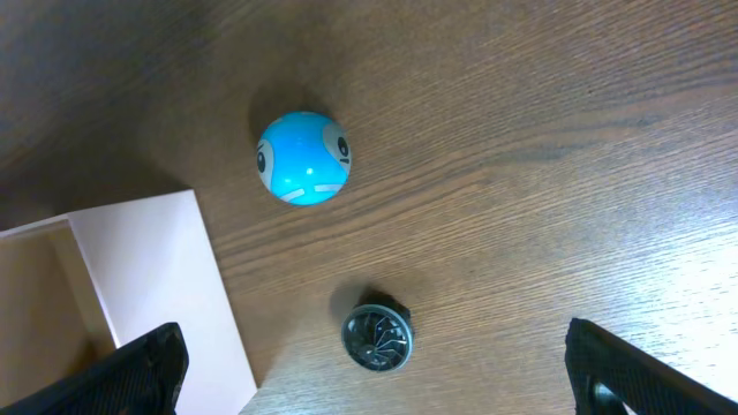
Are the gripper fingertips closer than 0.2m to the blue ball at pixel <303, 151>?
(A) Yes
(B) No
A
